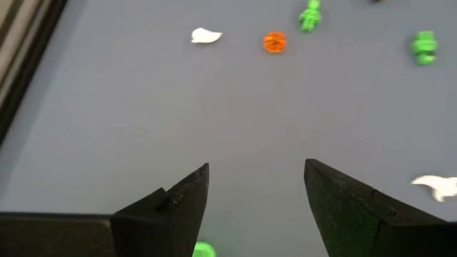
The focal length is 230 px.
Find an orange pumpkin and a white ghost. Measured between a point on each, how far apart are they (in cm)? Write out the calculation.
Orange pumpkin: at (275, 41), depth ~ 25.5 cm
White ghost: at (443, 185), depth ~ 21.1 cm
Gap across the image ~ 21.0 cm
Depth gap = 25.5 - 21.1 = 4.4 cm
Distance = sqrt(gap across the image**2 + depth gap**2) = sqrt(21.0**2 + 4.4**2) = 21.5 cm
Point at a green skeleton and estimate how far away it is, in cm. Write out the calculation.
Position in the image: (310, 16)
Edges: (300, 15), (320, 15)
Size in the image = 320 - 300 = 20 px
True size ~ 2.3 cm
Distance from the camera = focal length * true size / size in the image = 230 * 2.3 / 20 = 26.4 cm
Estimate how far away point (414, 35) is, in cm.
25.2
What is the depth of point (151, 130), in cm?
25.0
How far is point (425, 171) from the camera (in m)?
0.223
